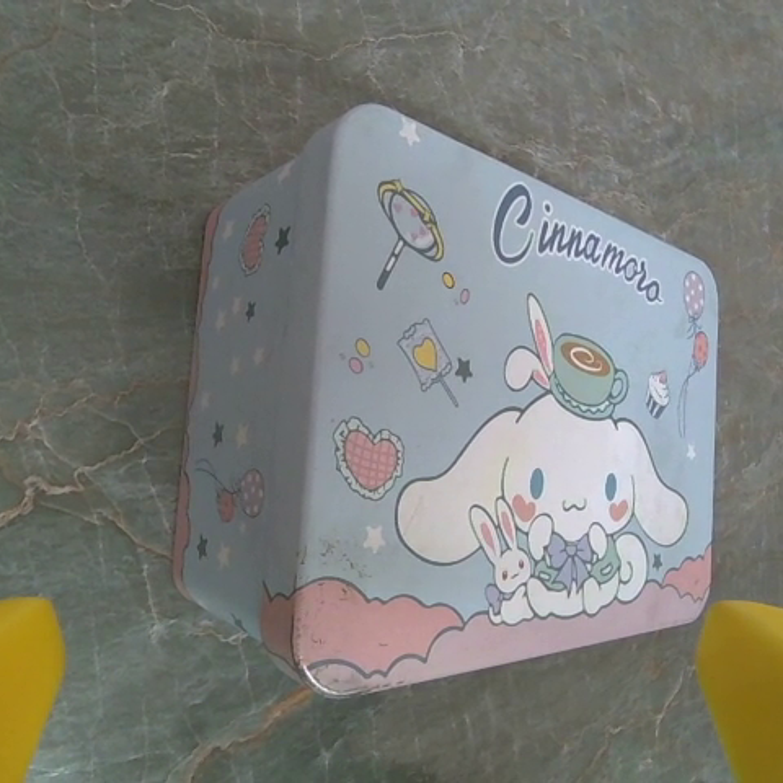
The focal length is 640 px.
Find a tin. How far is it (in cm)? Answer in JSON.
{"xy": [477, 410], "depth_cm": 15.8}
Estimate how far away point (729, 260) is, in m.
0.412
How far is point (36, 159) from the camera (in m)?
0.168
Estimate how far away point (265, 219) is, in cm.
16.1
